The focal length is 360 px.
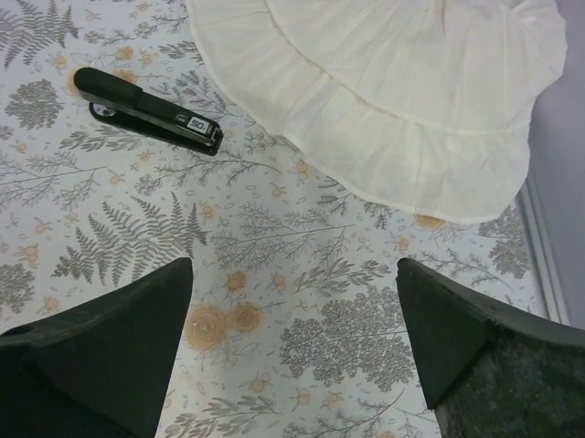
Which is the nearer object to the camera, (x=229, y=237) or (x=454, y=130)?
(x=229, y=237)

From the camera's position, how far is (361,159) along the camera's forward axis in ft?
1.350

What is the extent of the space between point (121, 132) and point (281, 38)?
0.213 m

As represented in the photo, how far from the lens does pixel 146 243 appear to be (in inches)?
14.79

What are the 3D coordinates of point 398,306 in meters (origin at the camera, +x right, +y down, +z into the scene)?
(0.111, 0.090, 0.387)

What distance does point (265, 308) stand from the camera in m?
0.372

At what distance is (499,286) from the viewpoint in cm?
40.3

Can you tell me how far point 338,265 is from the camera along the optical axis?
15.38 inches

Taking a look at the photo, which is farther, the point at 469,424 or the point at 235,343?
the point at 235,343

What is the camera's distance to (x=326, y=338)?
1.219 feet

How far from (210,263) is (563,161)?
0.447 metres

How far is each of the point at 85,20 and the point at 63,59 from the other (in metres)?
0.059

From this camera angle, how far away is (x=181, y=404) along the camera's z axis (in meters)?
0.343

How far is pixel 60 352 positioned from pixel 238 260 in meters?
0.315

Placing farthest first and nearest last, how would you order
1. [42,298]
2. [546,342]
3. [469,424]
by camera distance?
[42,298]
[469,424]
[546,342]

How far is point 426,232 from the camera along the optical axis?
1.345 feet

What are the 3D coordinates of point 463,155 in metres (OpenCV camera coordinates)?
(0.194, -0.078, 0.411)
